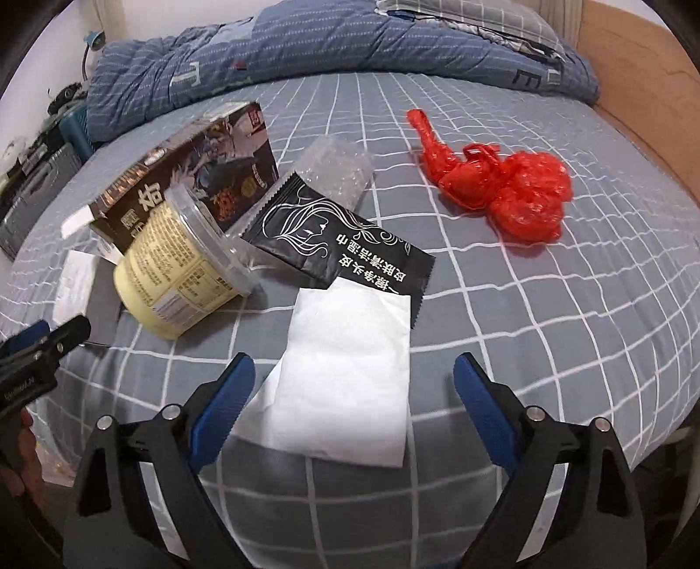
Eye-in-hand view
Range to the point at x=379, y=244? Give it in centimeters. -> The camera is 17.5 centimeters from the point at x=379, y=244.
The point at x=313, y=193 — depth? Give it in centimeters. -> I'd say 17.7 centimeters.
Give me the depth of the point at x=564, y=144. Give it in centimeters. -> I'd estimate 31.9 centimeters.
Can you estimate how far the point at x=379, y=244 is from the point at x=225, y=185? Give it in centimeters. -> Around 13.5 centimeters, point to point.
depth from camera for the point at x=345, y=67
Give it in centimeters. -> I'd say 60.0 centimeters.
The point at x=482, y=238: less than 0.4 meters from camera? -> Yes
